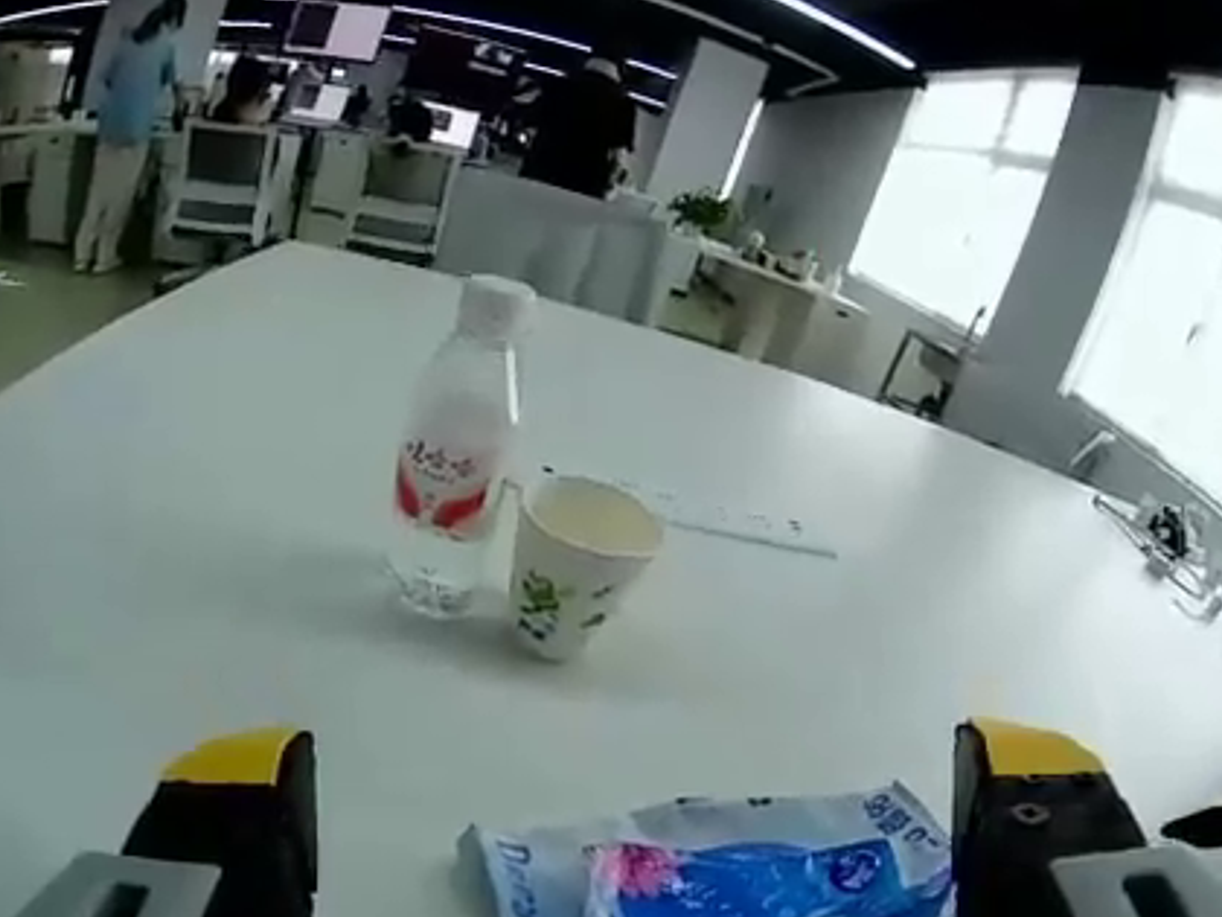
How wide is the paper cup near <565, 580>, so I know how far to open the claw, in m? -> Around 0.058m across.
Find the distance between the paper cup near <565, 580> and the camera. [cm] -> The depth is 28.1cm.
